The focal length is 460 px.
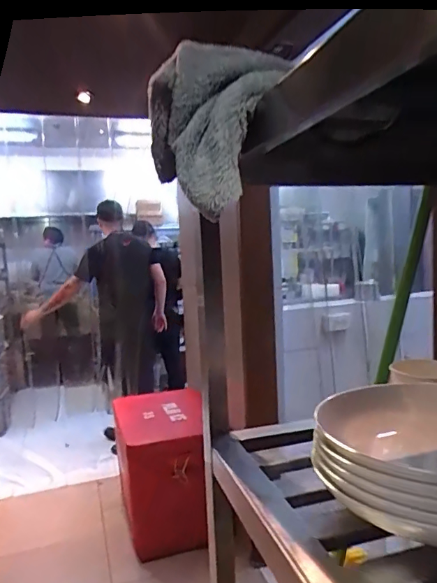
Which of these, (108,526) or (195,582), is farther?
(108,526)

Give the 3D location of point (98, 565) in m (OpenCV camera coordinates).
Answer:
(-0.560, 1.272, 2.139)

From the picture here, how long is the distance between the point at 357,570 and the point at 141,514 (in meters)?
1.955

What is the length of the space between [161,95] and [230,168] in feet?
0.338

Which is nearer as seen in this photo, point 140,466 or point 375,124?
point 375,124

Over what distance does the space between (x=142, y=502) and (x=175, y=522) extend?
20.1cm

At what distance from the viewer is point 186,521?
78.28 inches

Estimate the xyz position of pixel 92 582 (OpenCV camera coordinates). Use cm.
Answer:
(-56.1, 129.4, 204.6)

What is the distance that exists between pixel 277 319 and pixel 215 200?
183.7 cm

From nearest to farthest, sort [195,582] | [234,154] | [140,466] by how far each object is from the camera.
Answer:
[234,154], [195,582], [140,466]

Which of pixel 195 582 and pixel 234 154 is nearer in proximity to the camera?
pixel 234 154

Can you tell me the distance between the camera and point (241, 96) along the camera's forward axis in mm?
405

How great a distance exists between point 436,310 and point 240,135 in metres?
0.578

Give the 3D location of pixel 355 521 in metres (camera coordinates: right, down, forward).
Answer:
(0.139, 0.233, 0.466)

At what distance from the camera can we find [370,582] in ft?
1.254

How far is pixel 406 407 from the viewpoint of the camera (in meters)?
0.563

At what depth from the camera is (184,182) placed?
0.404 metres

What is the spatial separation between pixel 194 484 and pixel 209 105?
1.869 m

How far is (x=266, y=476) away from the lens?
1.852ft

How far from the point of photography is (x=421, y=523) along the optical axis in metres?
0.380

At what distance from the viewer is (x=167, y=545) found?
6.674 ft

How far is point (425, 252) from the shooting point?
100.1cm

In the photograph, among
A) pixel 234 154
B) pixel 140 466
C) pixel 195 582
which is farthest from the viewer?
pixel 140 466
